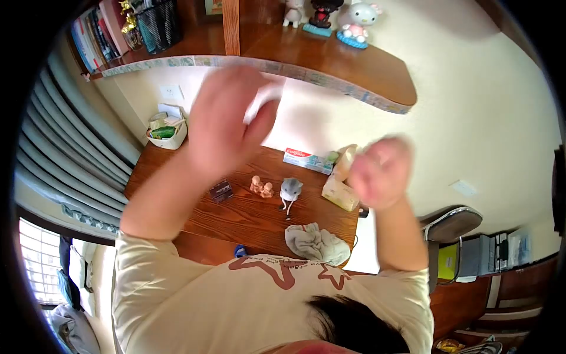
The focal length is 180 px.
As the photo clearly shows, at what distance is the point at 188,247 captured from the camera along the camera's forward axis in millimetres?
1248

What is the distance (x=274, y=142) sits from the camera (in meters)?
0.759

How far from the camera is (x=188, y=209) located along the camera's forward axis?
0.719 ft

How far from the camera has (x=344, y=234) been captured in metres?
0.689

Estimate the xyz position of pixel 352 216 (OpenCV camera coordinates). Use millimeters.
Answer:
(248, 113, 707)

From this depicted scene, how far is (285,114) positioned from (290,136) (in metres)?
0.136

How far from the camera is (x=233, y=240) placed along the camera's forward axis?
2.070 ft

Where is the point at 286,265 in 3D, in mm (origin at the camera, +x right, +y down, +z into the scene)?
(-11, 154, 340)

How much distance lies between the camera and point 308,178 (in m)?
0.746

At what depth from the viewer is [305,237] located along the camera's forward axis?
2.045 ft

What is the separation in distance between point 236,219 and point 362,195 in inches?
20.73

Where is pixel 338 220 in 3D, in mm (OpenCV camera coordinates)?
(184, 125, 697)

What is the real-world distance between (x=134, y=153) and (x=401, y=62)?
1139mm

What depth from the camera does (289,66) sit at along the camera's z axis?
190 mm

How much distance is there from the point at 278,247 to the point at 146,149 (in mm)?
803

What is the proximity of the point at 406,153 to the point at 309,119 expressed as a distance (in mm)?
437

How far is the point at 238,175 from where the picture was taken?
71.2 cm
